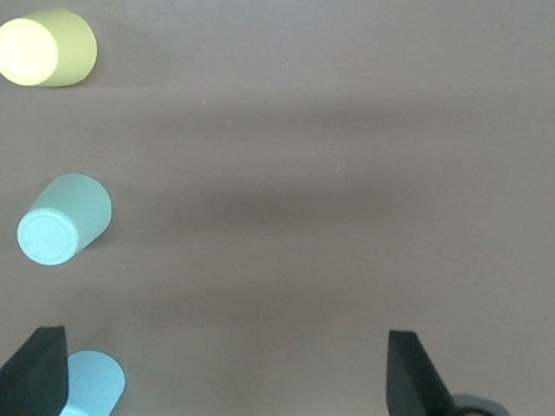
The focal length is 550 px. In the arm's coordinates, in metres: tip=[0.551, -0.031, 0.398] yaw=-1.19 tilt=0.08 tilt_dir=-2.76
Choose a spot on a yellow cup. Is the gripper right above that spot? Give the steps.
Yellow cup: at (48, 47)
Where the gripper would land: (254, 125)
Offset right in the picture ≈ -0.171 m
Offset up in the picture ≈ 0.085 m
Picture right, in the arm's axes = (cos(yaw), sin(yaw)) = (cos(-1.19), sin(-1.19)) = (0.372, -0.928)
Picture up, in the arm's axes = (-sin(yaw), cos(yaw)) = (0.928, 0.372)
Move = offset right × picture right + offset up × picture up = -0.171 × (0.372, -0.928) + 0.085 × (0.928, 0.372) = (0.015, 0.190) m
New position = tip + move = (0.551, -0.031) + (0.015, 0.190) = (0.566, 0.159) m
Length of the move = √(0.015² + 0.190²) = 0.191 m
Lined up (within 0.02 m)? 0.191 ≥ 0.02, so no
